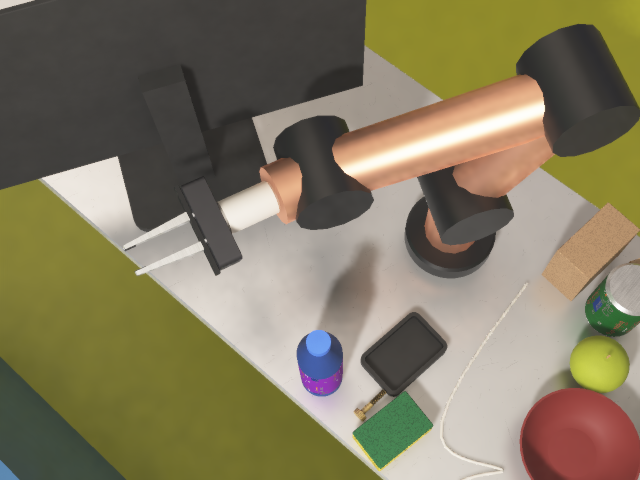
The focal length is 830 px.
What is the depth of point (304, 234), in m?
1.250
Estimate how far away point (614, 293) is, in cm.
108.9
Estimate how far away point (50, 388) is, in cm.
190.0
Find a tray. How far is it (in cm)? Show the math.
Pixel: (403, 354)
Endpoints: (375, 379), (431, 328)
Size in pixels = √((431 − 375)² + (379 − 328)²) = 76 px
True size ≈ 11.2 cm
Depth = focal length × true size / size in pixels = 830 × 11.2 / 76 = 122.3 cm
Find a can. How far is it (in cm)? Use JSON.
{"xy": [616, 302], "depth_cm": 108.4}
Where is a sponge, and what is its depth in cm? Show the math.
Pixel: (392, 431)
Endpoints: (364, 452), (419, 409)
Size in pixels = √((419 − 364)² + (452 − 409)²) = 70 px
True size ≈ 9.4 cm
Depth = focal length × true size / size in pixels = 830 × 9.4 / 70 = 111.5 cm
